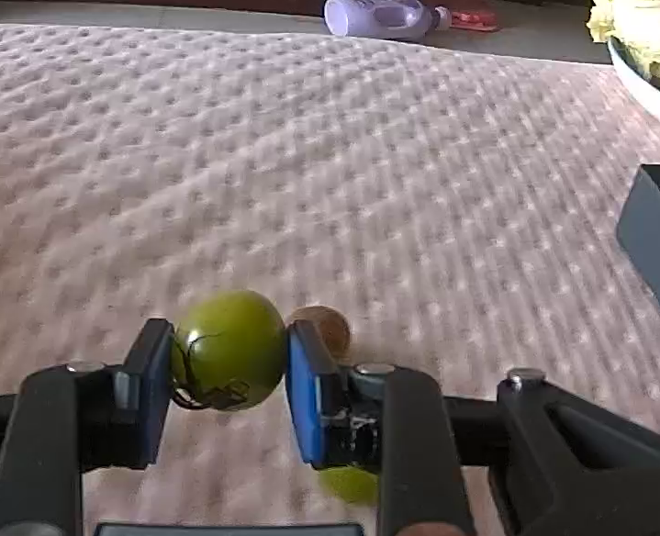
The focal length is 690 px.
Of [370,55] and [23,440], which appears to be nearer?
[23,440]

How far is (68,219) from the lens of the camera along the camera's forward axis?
286mm

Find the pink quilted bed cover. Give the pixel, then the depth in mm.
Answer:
(141, 170), 320 mm

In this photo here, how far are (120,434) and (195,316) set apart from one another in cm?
5.0

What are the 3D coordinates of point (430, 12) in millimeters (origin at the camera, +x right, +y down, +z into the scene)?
(264, -630, 1626)

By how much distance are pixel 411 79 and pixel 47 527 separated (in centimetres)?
40.5

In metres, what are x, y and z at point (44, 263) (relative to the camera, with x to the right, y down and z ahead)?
(-0.115, 0.000, 0.262)

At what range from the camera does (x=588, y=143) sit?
0.41m

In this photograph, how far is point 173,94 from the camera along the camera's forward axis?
1.245 feet

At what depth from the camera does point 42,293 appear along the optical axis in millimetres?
251

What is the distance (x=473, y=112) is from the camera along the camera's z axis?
0.41 m

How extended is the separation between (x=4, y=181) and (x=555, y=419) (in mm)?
279

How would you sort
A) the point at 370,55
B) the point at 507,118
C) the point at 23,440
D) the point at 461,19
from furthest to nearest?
1. the point at 461,19
2. the point at 370,55
3. the point at 507,118
4. the point at 23,440

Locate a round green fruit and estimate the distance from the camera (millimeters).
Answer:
[230,349], 149 millimeters

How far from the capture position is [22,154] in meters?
0.32

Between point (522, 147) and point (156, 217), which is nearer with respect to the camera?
point (156, 217)

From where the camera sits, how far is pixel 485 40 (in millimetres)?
1762

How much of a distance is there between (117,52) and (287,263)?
0.22m

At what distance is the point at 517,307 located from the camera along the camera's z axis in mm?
287
